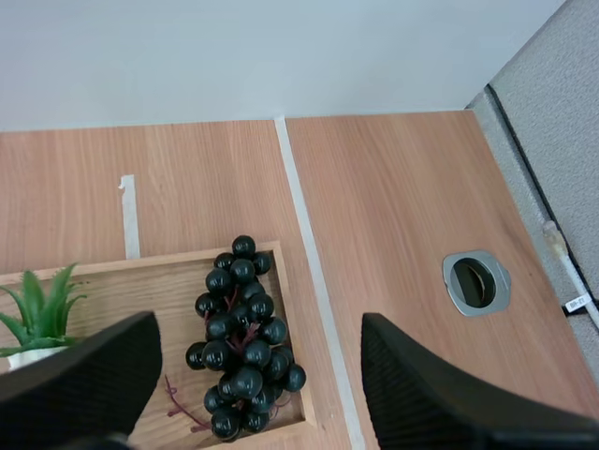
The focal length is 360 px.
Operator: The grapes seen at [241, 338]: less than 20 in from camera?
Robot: yep
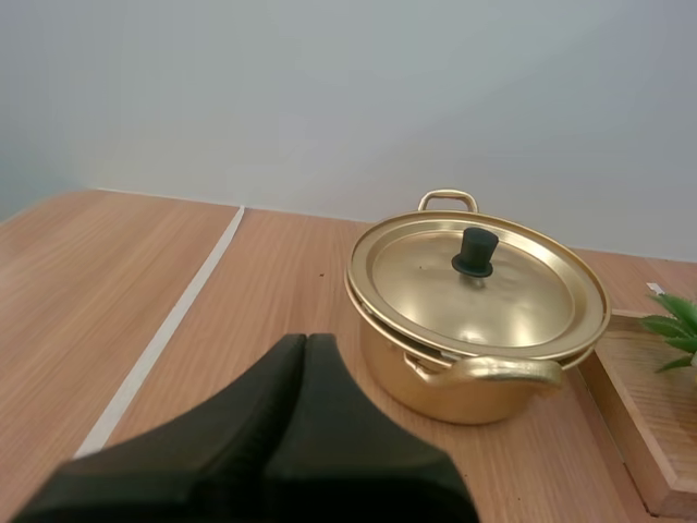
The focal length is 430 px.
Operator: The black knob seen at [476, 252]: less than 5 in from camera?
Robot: nope
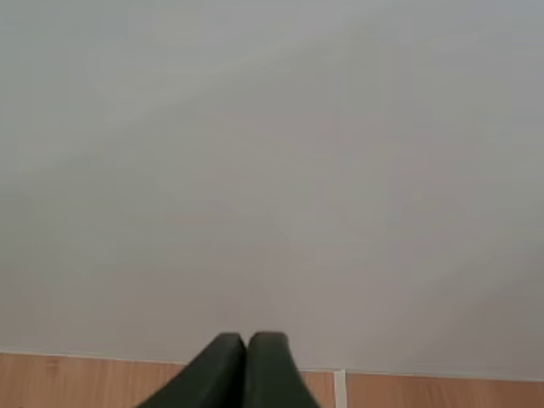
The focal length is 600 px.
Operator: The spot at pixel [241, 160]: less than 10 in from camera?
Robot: nope
